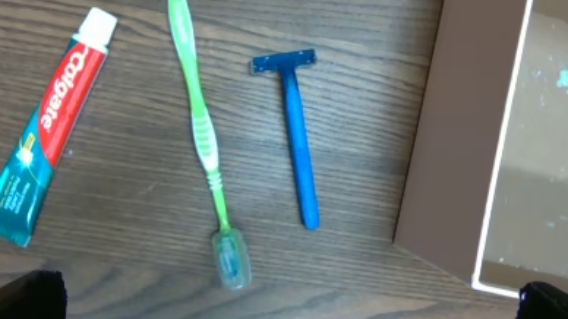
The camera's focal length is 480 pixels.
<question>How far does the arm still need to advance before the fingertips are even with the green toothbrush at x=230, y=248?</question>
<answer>15.1 centimeters</answer>
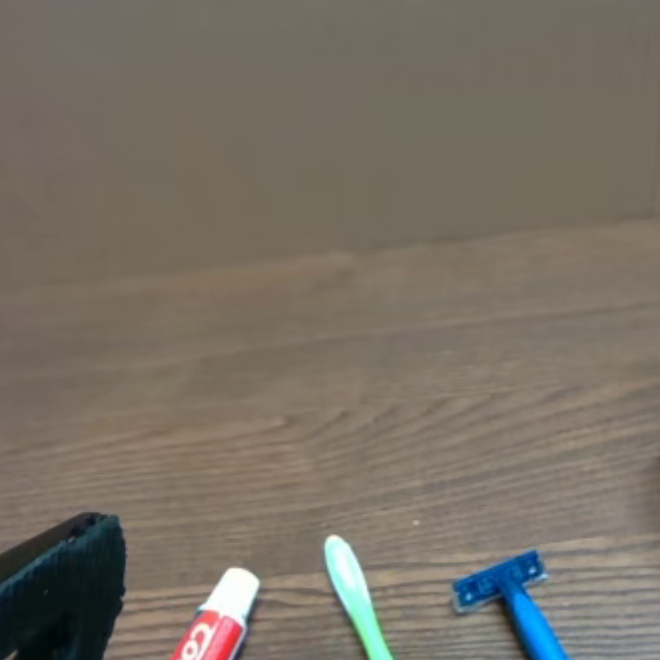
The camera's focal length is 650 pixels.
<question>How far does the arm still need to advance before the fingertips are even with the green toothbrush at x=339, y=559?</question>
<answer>14.7 centimeters</answer>
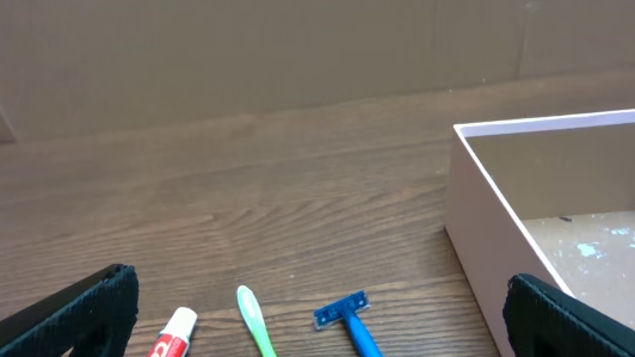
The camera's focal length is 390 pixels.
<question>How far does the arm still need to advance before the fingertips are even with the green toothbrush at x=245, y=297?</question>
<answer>14.6 centimeters</answer>
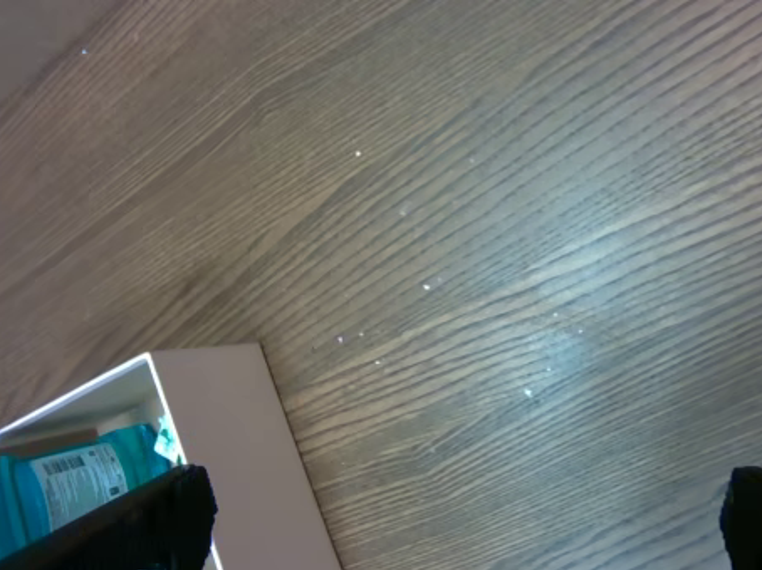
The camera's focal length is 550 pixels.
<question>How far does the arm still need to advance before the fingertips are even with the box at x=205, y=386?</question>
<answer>21.7 centimeters</answer>
